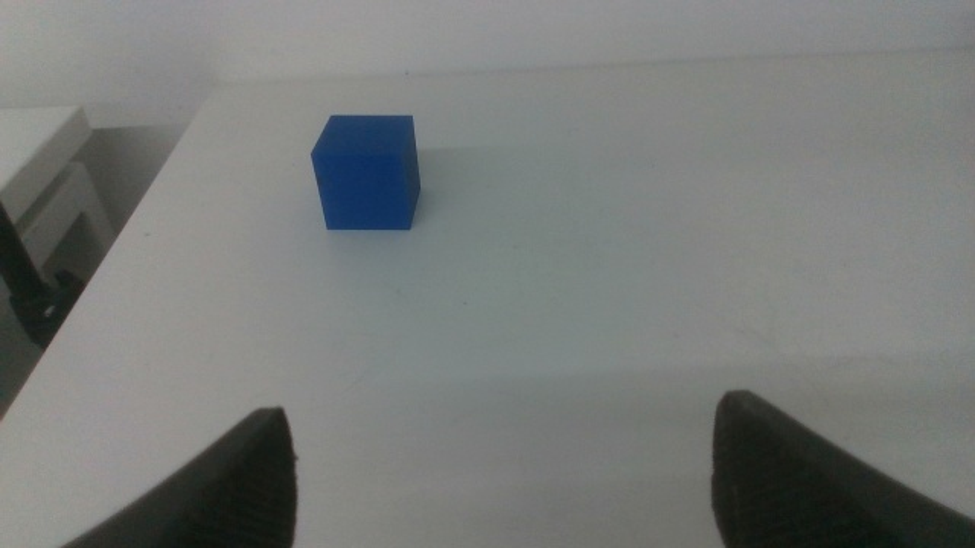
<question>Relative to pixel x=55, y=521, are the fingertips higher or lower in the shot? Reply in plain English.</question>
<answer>In the shot, the fingertips appear higher than pixel x=55, y=521.</answer>
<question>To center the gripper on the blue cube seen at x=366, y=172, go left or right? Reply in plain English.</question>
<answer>Relative to the gripper, the blue cube seen at x=366, y=172 is on the left.</answer>
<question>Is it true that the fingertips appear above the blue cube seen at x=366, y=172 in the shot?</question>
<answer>No.</answer>
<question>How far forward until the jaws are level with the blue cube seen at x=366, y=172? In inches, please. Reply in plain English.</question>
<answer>In the gripper's forward direction, the gap from the tips to the blue cube seen at x=366, y=172 measures 10.4in.</answer>
